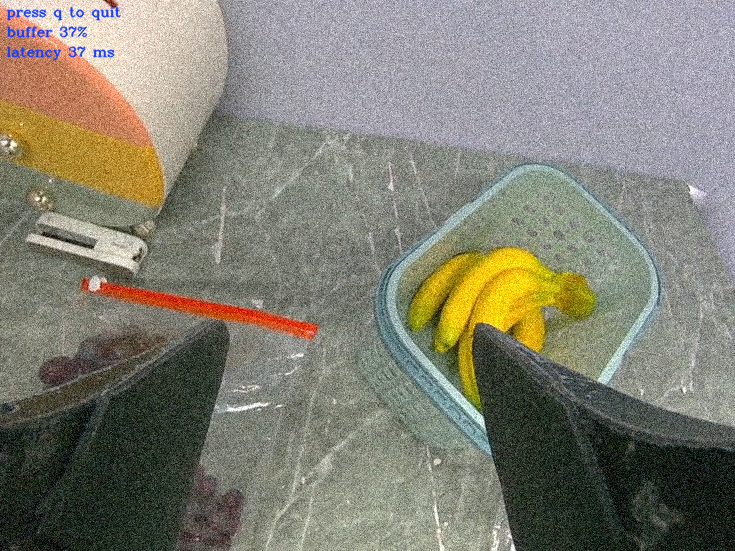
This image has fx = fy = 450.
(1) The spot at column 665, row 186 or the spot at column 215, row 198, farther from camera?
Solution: The spot at column 665, row 186.
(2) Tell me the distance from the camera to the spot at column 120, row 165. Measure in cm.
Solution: ~36.8 centimetres.
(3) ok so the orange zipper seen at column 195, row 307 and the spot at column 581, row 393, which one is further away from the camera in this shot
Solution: The orange zipper seen at column 195, row 307.
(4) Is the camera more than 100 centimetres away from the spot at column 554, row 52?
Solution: No.
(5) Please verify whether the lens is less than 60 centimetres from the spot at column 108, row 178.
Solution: Yes.
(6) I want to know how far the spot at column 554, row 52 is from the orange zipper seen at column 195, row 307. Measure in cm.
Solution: ~52.0 centimetres.
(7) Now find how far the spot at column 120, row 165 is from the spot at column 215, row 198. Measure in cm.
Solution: ~17.5 centimetres.
